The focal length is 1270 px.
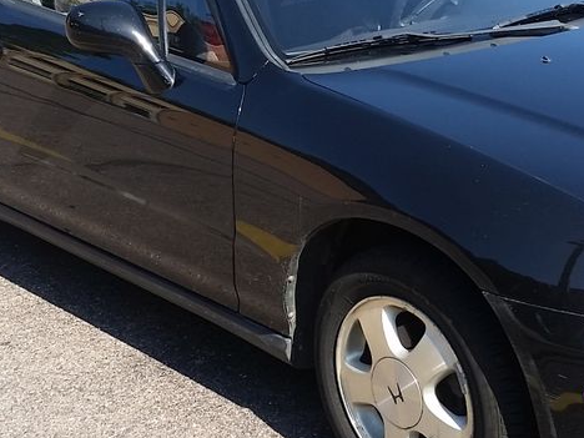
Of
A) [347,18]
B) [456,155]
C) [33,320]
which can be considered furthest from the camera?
[33,320]

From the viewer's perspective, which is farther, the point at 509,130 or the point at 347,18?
the point at 347,18

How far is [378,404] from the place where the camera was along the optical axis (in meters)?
3.04

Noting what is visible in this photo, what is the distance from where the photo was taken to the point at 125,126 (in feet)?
11.9

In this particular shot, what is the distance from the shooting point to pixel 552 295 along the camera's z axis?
2.58 m

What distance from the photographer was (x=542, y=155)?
2.80m

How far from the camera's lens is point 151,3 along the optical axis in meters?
3.64

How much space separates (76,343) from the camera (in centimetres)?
406

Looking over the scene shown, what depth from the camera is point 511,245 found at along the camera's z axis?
265 cm

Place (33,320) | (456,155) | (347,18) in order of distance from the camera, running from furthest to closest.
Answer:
(33,320), (347,18), (456,155)

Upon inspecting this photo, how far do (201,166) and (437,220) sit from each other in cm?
86

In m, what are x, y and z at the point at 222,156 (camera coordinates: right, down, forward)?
(-0.18, -0.16, 3.31)

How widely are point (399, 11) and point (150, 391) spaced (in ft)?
4.29

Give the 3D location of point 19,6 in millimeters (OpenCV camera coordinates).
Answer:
(-880, -688, 4146)

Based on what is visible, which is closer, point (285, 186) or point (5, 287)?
point (285, 186)

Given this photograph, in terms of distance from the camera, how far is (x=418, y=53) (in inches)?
133

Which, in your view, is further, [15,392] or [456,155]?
[15,392]

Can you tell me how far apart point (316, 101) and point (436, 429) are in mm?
844

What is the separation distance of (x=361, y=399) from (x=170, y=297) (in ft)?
2.60

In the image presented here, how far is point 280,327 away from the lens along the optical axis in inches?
130

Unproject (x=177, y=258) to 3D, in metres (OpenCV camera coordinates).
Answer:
(-0.32, 0.11, 3.58)

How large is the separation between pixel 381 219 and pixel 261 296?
56 cm

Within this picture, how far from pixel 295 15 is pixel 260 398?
1.09m
